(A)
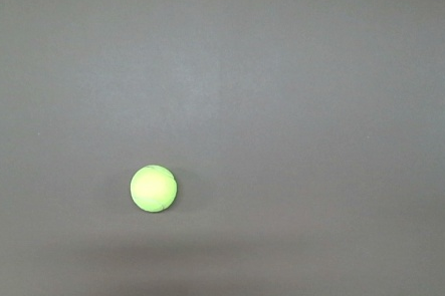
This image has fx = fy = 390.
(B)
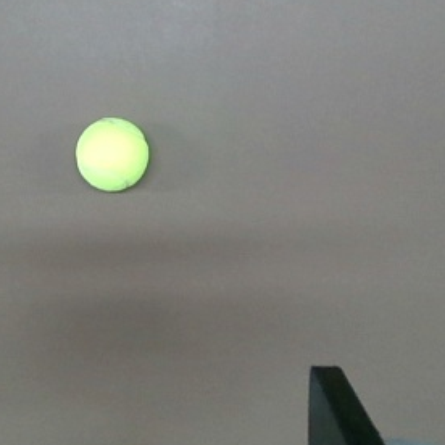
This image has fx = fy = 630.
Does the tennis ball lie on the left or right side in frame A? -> left
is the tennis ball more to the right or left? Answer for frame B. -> left
